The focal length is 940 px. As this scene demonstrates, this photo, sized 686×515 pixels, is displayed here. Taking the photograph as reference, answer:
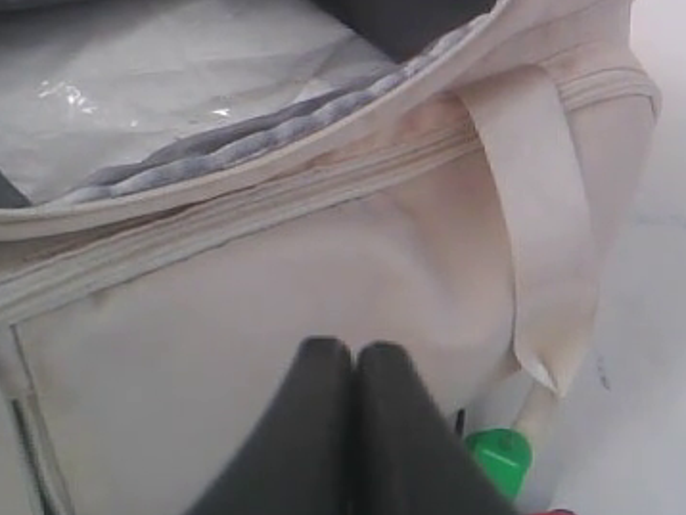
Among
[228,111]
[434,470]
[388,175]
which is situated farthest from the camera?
[228,111]

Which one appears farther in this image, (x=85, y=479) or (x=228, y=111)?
(x=228, y=111)

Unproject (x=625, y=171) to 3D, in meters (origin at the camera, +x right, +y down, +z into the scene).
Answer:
(0.115, -0.035, 0.383)

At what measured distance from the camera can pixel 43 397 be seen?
0.303 meters

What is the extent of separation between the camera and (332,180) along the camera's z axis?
1.124 ft

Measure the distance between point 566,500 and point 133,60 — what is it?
0.899 feet

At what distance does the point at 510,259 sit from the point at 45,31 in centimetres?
24.9

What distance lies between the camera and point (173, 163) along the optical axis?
30.4 cm

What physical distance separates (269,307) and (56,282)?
7.1cm

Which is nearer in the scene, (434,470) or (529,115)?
(434,470)

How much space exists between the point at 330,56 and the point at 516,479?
0.680 ft

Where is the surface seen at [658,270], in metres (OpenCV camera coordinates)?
(0.158, 0.006, 0.475)

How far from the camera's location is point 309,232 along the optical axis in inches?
13.13

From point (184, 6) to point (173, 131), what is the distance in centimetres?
8.7

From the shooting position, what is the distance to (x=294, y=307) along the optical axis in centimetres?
33.0

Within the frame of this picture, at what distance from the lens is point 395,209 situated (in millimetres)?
361

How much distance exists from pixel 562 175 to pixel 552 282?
0.135 feet

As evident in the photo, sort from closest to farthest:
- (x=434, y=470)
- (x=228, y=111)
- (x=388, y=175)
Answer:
(x=434, y=470)
(x=388, y=175)
(x=228, y=111)

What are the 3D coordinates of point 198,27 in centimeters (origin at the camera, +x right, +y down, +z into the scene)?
(-7.1, -11.3, 45.7)

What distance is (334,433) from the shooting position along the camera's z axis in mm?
94

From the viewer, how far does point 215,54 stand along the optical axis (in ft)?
1.461

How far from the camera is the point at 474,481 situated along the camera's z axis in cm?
8.8
